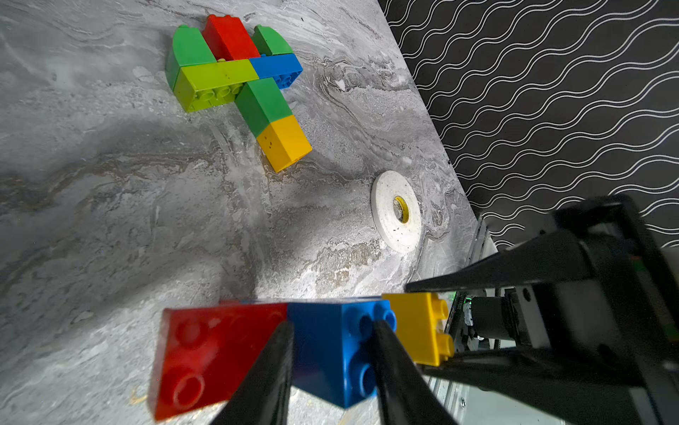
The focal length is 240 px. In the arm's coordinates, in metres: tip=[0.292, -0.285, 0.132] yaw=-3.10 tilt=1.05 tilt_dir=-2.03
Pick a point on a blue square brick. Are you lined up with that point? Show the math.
Blue square brick: pixel (330, 353)
Where the gripper would land if lowered vertically: (334, 335)
Offset right in the picture ≈ -0.008 m
Offset up in the picture ≈ -0.004 m
Picture right, in the arm's axes = (cos(yaw), sin(yaw)) = (cos(-3.10), sin(-3.10)) = (-0.999, -0.042)
Picture up, in the arm's axes = (-sin(yaw), cos(yaw)) = (0.042, -0.999)
Move = offset right × picture right + offset up × picture up = -0.008 × (-0.999, -0.042) + (-0.004) × (0.042, -0.999) = (0.008, 0.004) m
Goal = tip + move = (0.292, -0.285) + (0.008, 0.004) = (0.300, -0.281) m
Length of the move = √(0.008² + 0.004²) = 0.009 m
Lined up (within 0.02 m)? 0.009 < 0.02, so yes
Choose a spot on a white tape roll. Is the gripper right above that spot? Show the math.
White tape roll: pixel (397, 211)
Where the gripper would land if lowered vertically: (334, 335)
Offset right in the picture ≈ 0.234 m
Offset up in the picture ≈ 0.141 m
Picture right, in the arm's axes = (cos(yaw), sin(yaw)) = (cos(-3.10), sin(-3.10)) = (-0.999, -0.042)
Picture up, in the arm's axes = (-sin(yaw), cos(yaw)) = (0.042, -0.999)
Move = offset right × picture right + offset up × picture up = 0.234 × (-0.999, -0.042) + 0.141 × (0.042, -0.999) = (-0.228, -0.151) m
Goal = tip + move = (0.292, -0.285) + (-0.228, -0.151) = (0.064, -0.436) m
Length of the move = √((-0.228)² + (-0.151)²) = 0.273 m
Lined up (within 0.02 m)? 0.273 ≥ 0.02, so no
